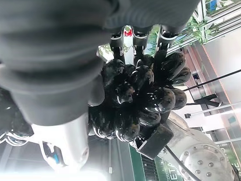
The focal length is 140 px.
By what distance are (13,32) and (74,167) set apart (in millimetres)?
89

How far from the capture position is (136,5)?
66mm

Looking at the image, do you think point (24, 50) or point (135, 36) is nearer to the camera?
point (24, 50)

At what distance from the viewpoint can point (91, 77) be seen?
0.07m

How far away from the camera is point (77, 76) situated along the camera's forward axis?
61 mm

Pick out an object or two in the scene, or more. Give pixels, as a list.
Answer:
- grapes [139, 96]

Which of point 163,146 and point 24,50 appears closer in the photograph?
point 24,50

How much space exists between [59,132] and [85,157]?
34 millimetres

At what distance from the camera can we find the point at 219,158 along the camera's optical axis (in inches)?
7.93

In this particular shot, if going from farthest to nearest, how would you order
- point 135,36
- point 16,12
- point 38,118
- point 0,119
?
point 135,36, point 0,119, point 38,118, point 16,12

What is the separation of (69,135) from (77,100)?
0.03 meters

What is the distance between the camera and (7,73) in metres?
0.06

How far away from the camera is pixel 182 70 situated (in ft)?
0.52

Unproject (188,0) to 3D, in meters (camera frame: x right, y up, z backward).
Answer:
(0.033, 0.043, -0.071)

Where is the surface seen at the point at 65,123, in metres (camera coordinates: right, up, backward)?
(-0.030, -0.018, -0.073)

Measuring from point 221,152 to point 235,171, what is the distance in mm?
54

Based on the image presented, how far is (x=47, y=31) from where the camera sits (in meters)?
0.05

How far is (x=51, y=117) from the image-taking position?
6.9 centimetres
